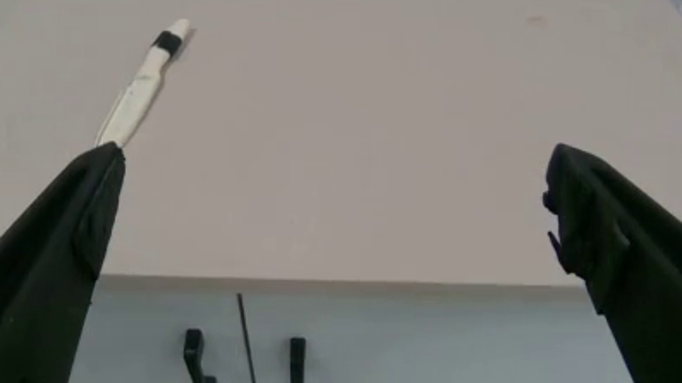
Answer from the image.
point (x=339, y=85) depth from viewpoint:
0.495 m
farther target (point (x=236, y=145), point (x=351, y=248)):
point (x=236, y=145)
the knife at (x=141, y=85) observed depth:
0.473 m
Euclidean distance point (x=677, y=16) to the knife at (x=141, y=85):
0.547 m
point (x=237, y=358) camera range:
0.443 m
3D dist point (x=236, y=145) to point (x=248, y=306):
0.127 m
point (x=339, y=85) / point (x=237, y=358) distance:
0.244 m
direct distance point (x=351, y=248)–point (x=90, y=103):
0.258 m
